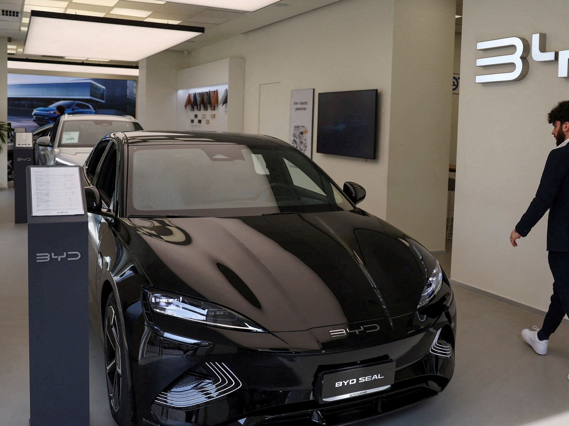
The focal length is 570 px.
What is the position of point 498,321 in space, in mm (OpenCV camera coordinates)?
(1488, 756, 3910)

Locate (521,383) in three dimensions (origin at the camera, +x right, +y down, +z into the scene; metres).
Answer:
(1.23, 0.89, 2.91)

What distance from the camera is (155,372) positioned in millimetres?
1977

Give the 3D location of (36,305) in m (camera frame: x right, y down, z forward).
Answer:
(-0.86, 0.32, 2.06)

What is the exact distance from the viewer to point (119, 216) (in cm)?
269

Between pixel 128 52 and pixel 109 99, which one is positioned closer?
pixel 128 52

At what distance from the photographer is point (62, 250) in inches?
81.3

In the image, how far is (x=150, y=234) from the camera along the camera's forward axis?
2.45 metres

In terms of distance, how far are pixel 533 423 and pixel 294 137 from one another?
232 inches

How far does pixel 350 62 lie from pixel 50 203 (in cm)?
511

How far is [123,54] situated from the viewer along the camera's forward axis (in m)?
10.6

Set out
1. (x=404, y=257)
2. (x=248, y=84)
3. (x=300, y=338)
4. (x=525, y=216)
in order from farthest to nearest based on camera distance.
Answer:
(x=248, y=84)
(x=525, y=216)
(x=404, y=257)
(x=300, y=338)

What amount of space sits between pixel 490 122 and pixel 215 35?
6.92 m

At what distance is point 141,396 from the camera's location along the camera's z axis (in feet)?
6.58

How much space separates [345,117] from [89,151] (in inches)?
136

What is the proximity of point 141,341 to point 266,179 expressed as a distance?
4.09 ft

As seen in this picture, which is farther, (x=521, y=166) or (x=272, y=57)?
(x=272, y=57)

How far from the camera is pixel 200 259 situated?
7.41 feet

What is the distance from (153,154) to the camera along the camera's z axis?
9.76 feet

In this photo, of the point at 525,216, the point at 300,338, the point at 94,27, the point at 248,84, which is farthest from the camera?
the point at 248,84

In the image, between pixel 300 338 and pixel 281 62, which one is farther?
pixel 281 62

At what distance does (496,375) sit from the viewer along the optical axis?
300 cm

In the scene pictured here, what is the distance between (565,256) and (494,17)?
91.2 inches
